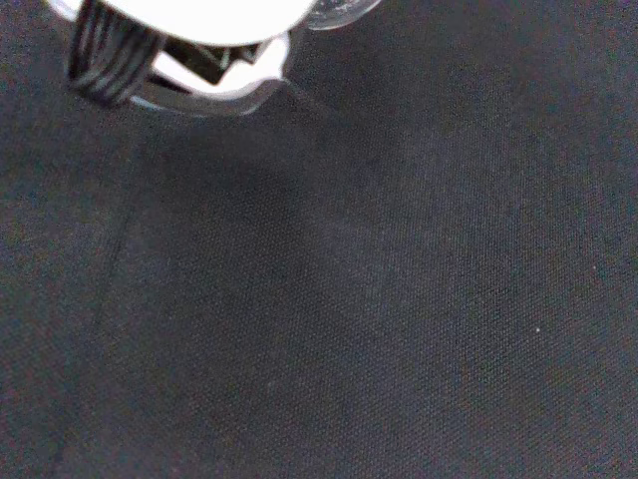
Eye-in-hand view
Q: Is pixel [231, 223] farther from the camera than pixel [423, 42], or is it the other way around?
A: pixel [423, 42]
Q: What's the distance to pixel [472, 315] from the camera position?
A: approx. 14.0cm
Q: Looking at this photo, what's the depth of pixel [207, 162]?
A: approx. 13.7cm
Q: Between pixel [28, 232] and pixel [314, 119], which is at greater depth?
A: pixel [314, 119]
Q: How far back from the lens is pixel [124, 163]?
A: approx. 13.2cm
